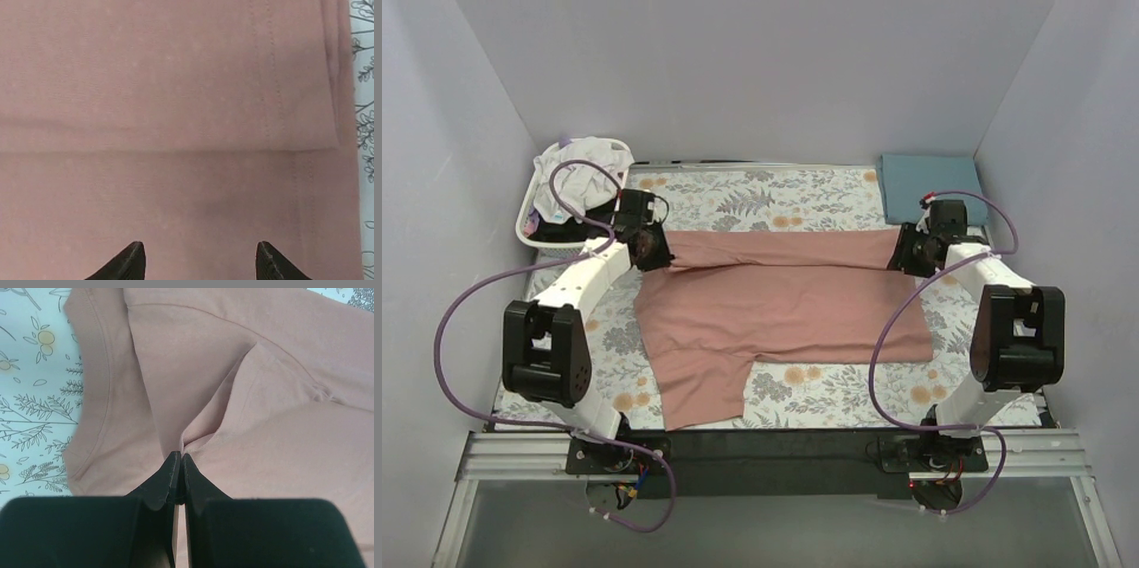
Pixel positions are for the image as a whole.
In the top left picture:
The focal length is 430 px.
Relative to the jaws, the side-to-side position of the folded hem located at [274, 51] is 30 mm right.
